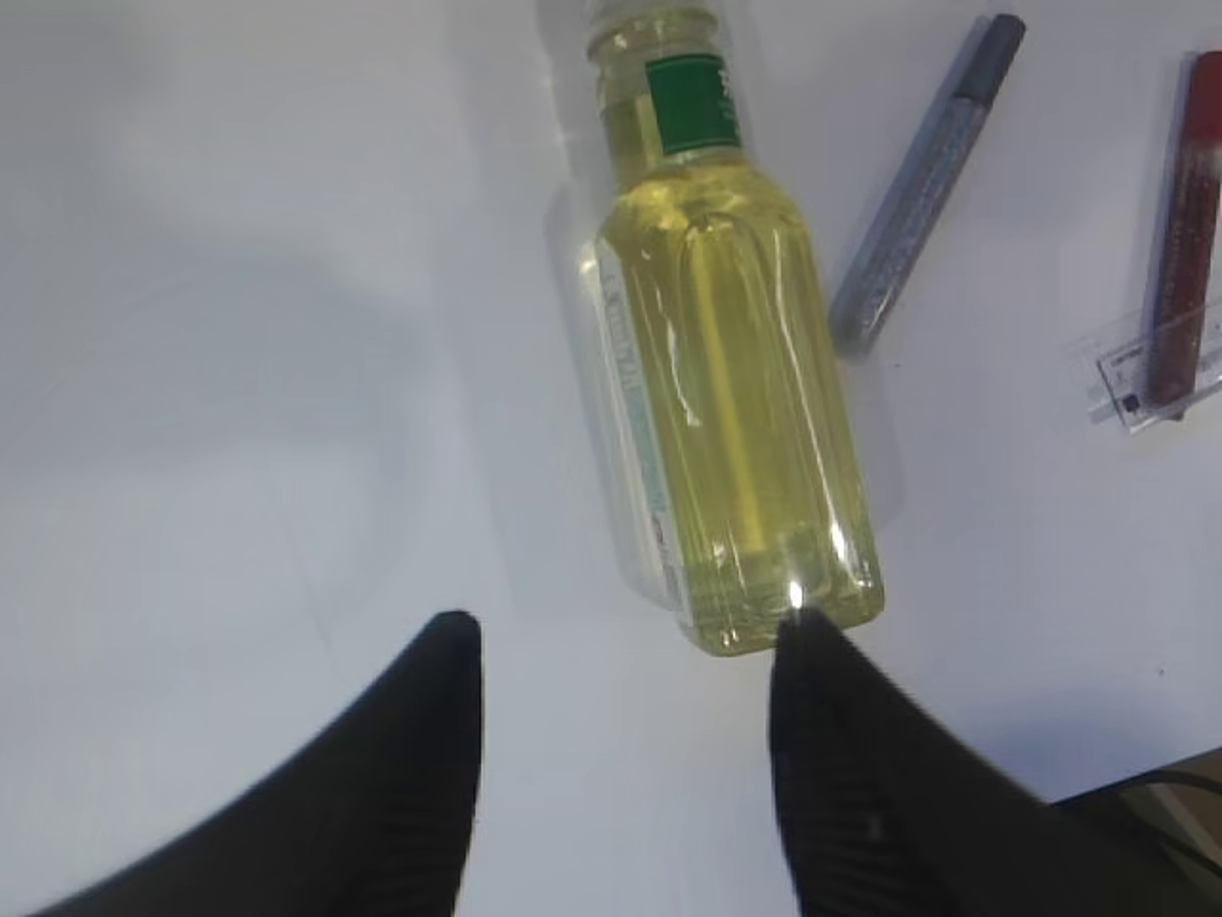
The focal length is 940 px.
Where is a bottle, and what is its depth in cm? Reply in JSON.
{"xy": [715, 323], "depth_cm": 26.7}
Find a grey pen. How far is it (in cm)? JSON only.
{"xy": [930, 172], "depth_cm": 32.6}
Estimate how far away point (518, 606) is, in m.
0.319
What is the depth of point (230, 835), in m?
0.072
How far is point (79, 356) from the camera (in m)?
0.304
